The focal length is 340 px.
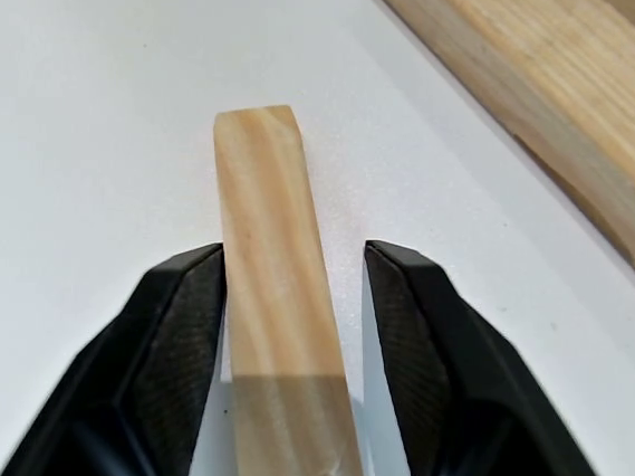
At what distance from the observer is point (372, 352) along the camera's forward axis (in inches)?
3.79

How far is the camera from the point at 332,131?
0.384ft

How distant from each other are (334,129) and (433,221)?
4.6 centimetres

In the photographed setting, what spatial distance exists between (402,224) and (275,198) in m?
0.040

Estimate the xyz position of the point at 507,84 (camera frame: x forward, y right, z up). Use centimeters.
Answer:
(11.3, 6.3, 5.1)

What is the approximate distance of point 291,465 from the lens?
0.244 feet

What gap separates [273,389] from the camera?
0.080 m

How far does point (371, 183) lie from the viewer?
11.1 cm

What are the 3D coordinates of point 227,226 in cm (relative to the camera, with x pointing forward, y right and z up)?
(9.3, -2.5, 0.3)

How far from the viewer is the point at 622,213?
10.1 centimetres

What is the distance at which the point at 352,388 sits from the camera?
9.3cm

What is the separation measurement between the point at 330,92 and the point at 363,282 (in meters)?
0.070

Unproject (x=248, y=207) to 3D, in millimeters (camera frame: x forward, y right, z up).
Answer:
(95, -19, 9)

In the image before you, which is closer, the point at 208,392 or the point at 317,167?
the point at 208,392

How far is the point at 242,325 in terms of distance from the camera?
0.278 feet

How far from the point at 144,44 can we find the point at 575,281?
0.168 metres

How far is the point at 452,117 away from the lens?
119 mm

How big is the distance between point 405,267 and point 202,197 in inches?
2.80

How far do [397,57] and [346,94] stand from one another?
0.026m
